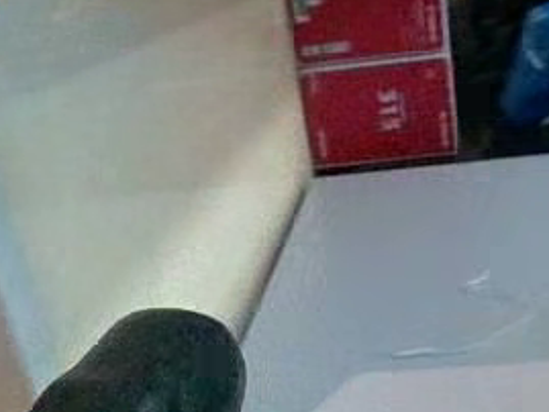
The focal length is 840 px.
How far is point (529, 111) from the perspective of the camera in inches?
34.53

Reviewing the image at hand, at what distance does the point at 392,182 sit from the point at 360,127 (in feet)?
0.316

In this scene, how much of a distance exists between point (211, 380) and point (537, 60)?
0.835 metres

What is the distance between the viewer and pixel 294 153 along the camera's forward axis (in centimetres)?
78.9

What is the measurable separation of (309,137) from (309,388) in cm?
43.4

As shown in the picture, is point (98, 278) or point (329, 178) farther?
point (329, 178)

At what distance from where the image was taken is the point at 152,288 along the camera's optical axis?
15.94 inches

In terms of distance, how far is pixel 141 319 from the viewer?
0.096 metres

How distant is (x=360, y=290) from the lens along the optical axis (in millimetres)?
556

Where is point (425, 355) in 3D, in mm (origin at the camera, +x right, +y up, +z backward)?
(85, -85, -460)

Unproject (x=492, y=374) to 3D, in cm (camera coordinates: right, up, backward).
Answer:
(11.6, -8.9, -42.7)

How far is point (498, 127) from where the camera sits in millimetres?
896

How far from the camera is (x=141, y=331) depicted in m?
0.092

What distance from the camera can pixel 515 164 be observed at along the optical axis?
0.761 meters

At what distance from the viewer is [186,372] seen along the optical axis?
86 mm

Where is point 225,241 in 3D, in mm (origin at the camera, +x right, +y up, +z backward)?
(-30, -23, -536)

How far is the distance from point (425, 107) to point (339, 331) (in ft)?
1.260

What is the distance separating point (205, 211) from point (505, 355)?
0.193 m

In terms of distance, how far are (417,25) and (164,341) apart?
76.8 centimetres
